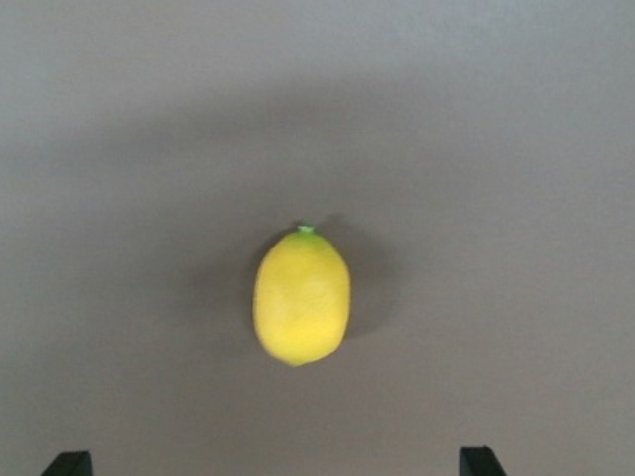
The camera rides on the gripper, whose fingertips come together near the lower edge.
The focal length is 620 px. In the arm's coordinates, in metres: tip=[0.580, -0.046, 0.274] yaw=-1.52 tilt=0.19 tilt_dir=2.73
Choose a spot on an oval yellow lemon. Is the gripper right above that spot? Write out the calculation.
Oval yellow lemon: pixel (303, 285)
Going straight down, the gripper lands at: (332, 204)
Offset right in the picture ≈ -0.016 m
Offset up in the picture ≈ -0.039 m
Picture right, in the arm's axes = (cos(yaw), sin(yaw)) = (cos(-1.52), sin(-1.52)) = (0.051, -0.999)
Picture up, in the arm's axes = (-sin(yaw), cos(yaw)) = (0.999, 0.051)
Move = offset right * picture right + offset up * picture up = -0.016 * (0.051, -0.999) + (-0.039) * (0.999, 0.051) = (-0.040, 0.014) m
Goal = tip + move = (0.580, -0.046) + (-0.040, 0.014) = (0.540, -0.032) m
Distance to move = sqrt((-0.040)^2 + 0.014^2) = 0.042 m
Lined up (within 0.02 m)? 0.042 >= 0.02, so no
